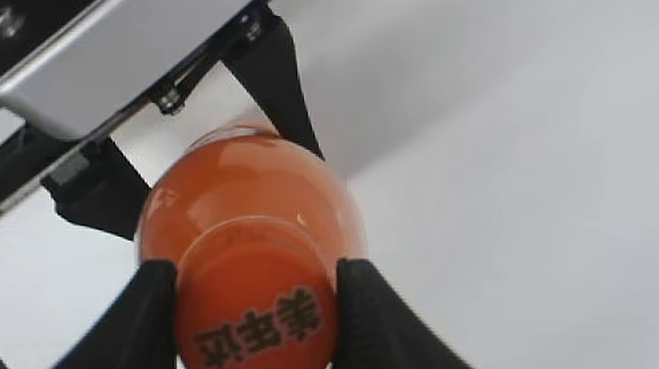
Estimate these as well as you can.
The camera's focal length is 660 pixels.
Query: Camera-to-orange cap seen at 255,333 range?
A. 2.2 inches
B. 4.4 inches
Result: B.
